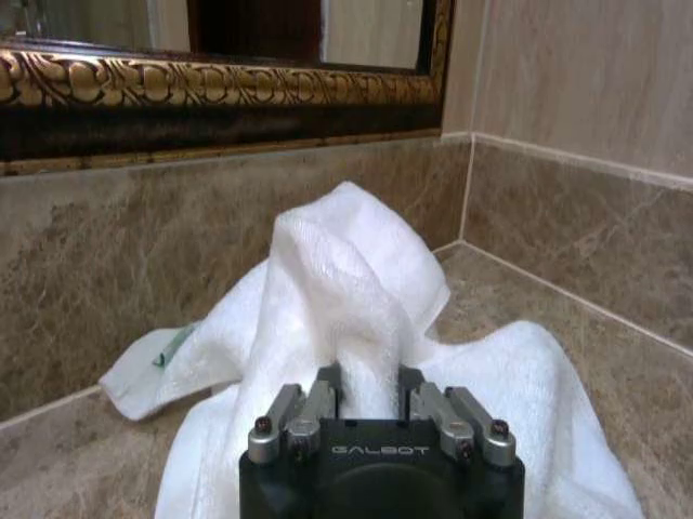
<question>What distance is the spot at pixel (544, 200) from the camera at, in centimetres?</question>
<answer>42.8</answer>
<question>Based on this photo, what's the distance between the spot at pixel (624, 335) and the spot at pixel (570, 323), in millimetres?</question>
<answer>51</answer>
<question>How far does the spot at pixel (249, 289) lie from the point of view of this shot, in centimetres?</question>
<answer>24.6</answer>
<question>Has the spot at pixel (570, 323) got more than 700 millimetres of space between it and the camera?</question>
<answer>No.</answer>
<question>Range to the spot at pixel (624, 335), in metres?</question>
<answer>0.363</answer>
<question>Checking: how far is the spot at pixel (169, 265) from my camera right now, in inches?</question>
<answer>10.6</answer>
